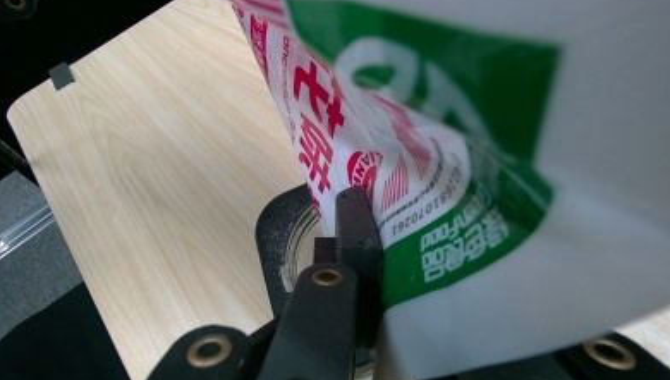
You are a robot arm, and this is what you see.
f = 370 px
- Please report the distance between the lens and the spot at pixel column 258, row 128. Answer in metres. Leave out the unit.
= 0.298
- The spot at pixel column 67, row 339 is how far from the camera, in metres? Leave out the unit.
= 0.320
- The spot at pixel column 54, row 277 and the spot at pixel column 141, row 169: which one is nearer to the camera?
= spot at pixel column 141, row 169
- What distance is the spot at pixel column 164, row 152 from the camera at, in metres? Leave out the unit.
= 0.306
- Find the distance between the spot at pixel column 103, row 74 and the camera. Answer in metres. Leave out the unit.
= 0.388
